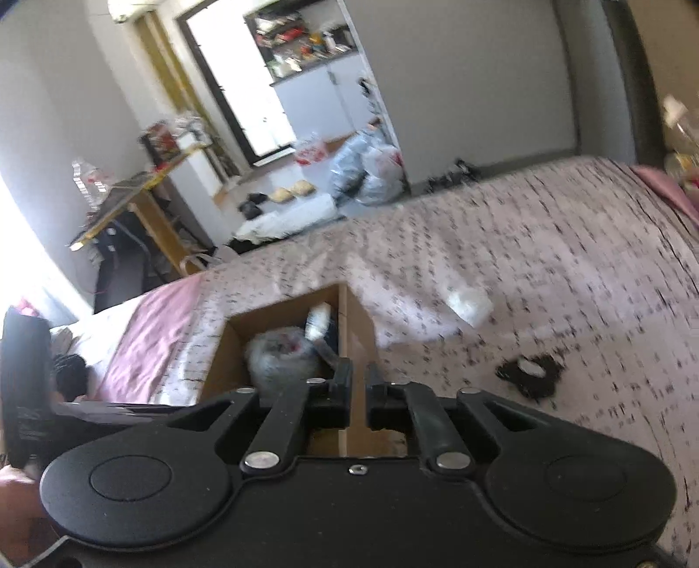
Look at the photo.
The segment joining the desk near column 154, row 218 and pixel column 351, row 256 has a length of 80 cm.
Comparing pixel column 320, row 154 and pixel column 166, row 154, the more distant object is pixel column 320, row 154.
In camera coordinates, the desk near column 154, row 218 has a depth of 93 cm.
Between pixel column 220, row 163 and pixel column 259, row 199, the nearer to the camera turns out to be pixel column 259, row 199.
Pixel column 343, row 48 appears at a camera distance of 206 cm.
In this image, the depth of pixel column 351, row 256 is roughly 54 cm.
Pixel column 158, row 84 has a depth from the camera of 219 cm.
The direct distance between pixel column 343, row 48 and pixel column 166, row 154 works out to 197 cm.
